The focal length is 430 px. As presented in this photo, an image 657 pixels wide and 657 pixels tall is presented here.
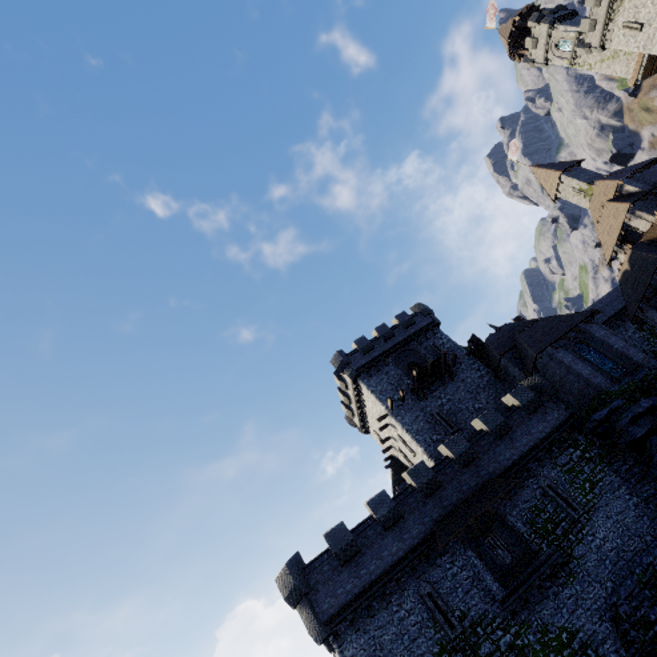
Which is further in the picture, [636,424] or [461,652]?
[636,424]

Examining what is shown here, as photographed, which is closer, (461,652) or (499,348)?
(461,652)

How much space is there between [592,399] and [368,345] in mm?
19183

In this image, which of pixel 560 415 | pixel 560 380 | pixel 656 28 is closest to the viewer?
pixel 560 415

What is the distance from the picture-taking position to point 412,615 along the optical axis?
72.8 feet

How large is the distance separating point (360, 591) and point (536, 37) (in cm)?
7162

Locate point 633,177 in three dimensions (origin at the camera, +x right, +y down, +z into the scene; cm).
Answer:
(3067, -1512, 4013)

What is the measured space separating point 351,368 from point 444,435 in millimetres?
10297

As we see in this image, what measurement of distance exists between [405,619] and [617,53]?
6626 cm

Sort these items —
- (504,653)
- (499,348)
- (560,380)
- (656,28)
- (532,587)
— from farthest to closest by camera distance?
1. (656,28)
2. (499,348)
3. (560,380)
4. (532,587)
5. (504,653)

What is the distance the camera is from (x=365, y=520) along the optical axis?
83.2 feet

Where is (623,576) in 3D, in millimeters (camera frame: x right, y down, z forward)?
(15082, 12555, 21407)

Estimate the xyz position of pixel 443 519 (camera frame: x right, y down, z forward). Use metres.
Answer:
(6.67, 10.80, 24.50)

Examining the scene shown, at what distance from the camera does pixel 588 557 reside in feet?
73.1

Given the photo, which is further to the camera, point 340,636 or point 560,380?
point 560,380

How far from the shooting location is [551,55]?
57698mm

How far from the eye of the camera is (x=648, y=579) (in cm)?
2087

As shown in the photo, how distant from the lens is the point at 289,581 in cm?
2360

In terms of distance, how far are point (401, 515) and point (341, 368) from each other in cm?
1730

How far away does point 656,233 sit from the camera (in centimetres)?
3412

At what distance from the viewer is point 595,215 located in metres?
44.5

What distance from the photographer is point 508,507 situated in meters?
24.7

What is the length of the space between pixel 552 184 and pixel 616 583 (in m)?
43.5
